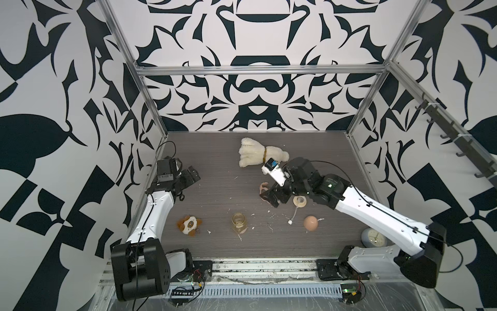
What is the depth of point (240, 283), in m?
0.73
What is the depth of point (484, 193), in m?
0.56
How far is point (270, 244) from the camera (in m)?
0.83
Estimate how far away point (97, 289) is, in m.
0.72
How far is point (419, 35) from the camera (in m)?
0.78
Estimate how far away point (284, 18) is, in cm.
79.3
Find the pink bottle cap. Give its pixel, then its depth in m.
(310, 223), 0.841 m
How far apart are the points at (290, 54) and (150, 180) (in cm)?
96.2
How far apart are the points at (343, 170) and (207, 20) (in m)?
0.77
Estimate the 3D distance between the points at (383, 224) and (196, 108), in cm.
101.4
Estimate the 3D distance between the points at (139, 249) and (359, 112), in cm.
121.5
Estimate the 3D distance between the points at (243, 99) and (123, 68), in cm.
58.3
